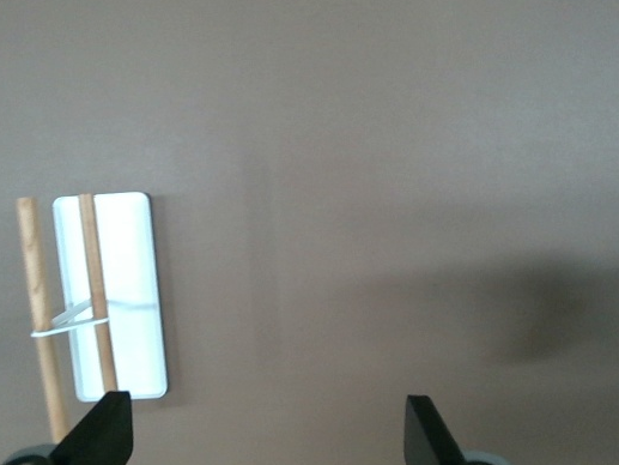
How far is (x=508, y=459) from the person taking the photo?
0.562m

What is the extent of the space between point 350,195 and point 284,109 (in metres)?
0.121

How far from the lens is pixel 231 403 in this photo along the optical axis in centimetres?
54.7

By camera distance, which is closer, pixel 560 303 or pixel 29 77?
pixel 29 77

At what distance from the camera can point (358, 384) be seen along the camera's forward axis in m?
0.549

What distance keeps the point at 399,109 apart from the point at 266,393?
363 millimetres

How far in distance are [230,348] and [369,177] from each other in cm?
25.5

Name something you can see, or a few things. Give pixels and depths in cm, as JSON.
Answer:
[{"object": "rack", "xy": [134, 289], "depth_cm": 52.5}]

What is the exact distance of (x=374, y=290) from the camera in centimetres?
54.1

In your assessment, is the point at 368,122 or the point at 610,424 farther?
the point at 610,424

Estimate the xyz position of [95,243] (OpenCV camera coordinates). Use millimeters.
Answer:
(-199, 11, 424)

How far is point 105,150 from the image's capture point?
51.8cm

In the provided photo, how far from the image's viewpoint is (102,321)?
0.427 m

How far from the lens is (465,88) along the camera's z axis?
525 millimetres

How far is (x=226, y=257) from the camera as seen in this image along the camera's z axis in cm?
53.2

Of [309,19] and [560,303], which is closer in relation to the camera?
[309,19]

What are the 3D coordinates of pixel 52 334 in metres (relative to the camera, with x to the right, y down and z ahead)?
(-0.230, 0.091, 0.404)

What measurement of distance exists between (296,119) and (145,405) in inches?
14.99
